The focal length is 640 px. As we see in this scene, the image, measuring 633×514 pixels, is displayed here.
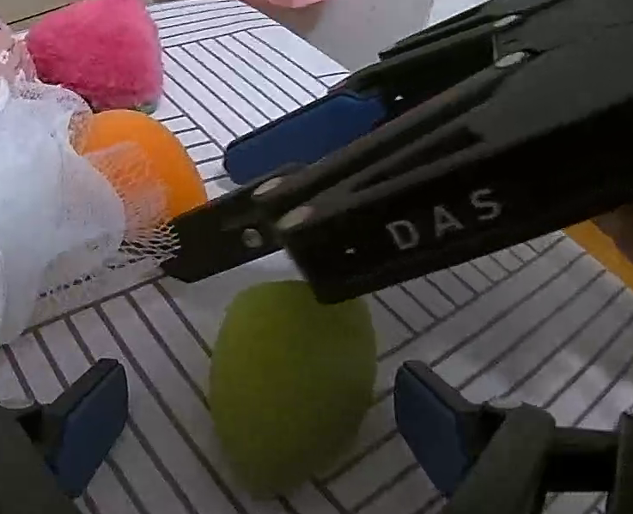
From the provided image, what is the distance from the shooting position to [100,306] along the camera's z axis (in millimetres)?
182

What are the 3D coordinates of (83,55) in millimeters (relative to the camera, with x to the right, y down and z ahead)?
(-91, -79, 231)

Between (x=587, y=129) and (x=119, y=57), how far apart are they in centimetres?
19.4

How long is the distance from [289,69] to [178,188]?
140mm

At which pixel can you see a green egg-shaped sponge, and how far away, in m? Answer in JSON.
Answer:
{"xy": [292, 380], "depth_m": 0.138}

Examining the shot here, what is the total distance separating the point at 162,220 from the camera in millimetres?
180

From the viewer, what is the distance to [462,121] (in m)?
0.117

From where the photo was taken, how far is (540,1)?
6.70 inches

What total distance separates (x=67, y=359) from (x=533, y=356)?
141 millimetres

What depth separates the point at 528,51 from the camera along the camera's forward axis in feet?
0.464

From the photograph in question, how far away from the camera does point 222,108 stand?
26.9cm

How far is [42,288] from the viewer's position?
153mm

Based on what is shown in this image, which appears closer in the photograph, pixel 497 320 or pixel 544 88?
pixel 544 88

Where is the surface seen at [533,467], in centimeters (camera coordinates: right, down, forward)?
(3.1, 3.0, 8.5)

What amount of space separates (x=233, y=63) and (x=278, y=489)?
0.216 m

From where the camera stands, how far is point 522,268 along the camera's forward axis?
226 mm

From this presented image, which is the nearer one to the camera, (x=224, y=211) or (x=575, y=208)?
(x=575, y=208)

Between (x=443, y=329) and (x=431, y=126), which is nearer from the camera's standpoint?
(x=431, y=126)
